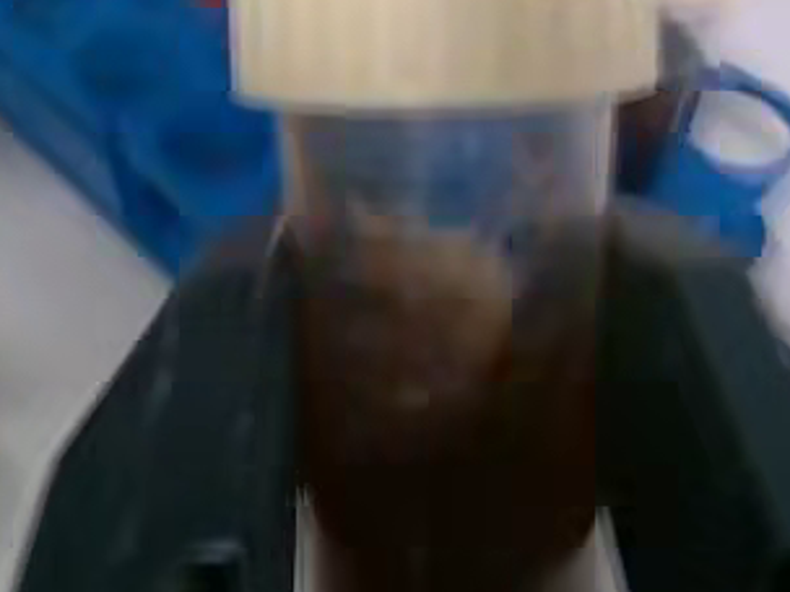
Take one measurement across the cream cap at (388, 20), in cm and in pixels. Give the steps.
Real size ≈ 3.3 cm
Edge pixels: (233, 26), (656, 10)
Size in pixels = √((656 − 233)² + (26 − 10)²) = 423 px
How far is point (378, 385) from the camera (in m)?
0.08
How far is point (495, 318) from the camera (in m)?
0.08
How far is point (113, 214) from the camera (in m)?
0.28
